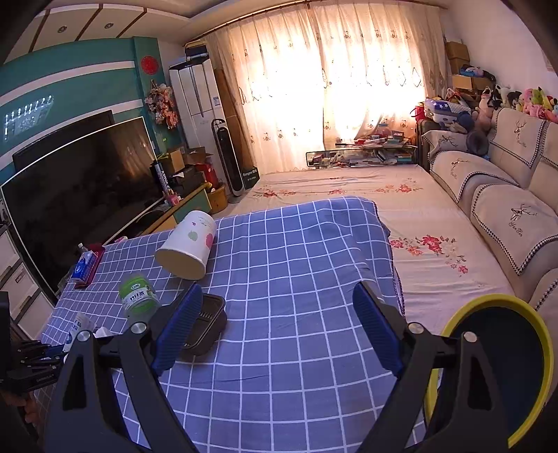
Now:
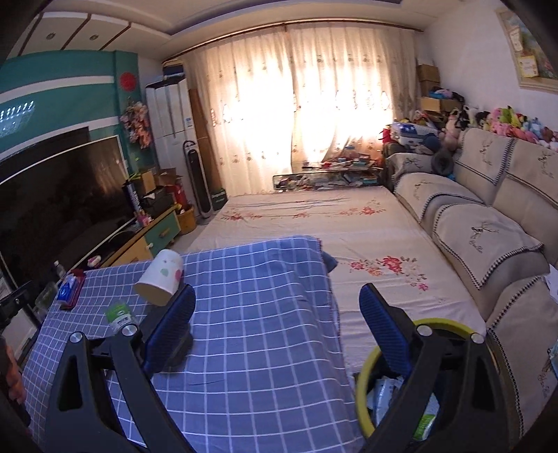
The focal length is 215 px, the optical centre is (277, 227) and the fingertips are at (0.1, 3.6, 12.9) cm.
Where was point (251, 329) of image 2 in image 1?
[303, 306]
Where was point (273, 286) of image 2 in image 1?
[328, 251]
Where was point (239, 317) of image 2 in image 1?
[288, 290]
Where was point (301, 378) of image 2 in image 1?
[371, 370]
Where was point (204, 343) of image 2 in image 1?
[242, 324]
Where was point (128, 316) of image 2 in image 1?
[144, 290]
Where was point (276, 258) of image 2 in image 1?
[328, 219]
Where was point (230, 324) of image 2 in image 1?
[275, 300]
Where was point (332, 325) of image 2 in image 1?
[397, 301]
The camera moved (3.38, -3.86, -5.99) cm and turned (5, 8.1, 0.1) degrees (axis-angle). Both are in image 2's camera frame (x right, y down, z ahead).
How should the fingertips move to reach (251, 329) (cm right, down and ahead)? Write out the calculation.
In image 1: (303, 306)
Lens distortion: too large to triangulate
Estimated depth ≈ 27.0 cm
Right of the camera ≈ -3.6 cm
Down from the camera ≈ 13.9 cm
From the fingertips = (right, down, depth) - fingertips = (-3.6, 13.9, 27.0) - (0.1, 3.6, 12.9) = (-3.7, 10.3, 14.1) cm
Would the fingertips close on that exact spot? no
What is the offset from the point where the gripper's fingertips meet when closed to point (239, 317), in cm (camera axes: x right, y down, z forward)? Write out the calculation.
In image 1: (288, 290)
Lens distortion: too large to triangulate
Estimated depth ≈ 29.1 cm
Right of the camera ≈ -5.5 cm
Down from the camera ≈ 13.0 cm
From the fingertips = (right, down, depth) - fingertips = (-5.5, 13.0, 29.1) - (0.1, 3.6, 12.9) = (-5.6, 9.4, 16.2) cm
Would the fingertips close on that exact spot? no
